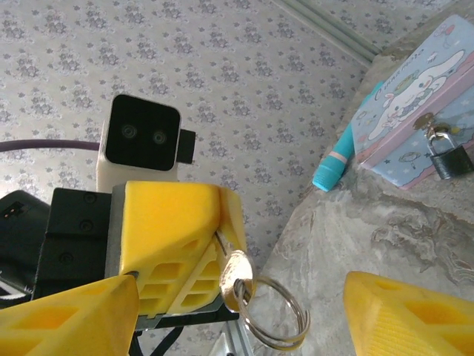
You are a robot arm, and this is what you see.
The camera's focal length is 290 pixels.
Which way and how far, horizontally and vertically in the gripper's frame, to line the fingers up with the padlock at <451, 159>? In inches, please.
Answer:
Go 8.9 inches to the right and 1.5 inches down.
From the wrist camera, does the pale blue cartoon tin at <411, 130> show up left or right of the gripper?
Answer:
Right.
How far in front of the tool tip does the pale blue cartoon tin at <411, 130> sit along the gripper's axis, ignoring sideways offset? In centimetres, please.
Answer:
Something like 24.1 centimetres.
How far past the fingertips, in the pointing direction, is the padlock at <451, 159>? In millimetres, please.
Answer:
About 213 millimetres along the axis.
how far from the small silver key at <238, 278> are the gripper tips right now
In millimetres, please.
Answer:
14 millimetres.
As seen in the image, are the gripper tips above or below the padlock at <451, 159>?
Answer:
The gripper tips appear below the padlock at <451, 159> in the image.
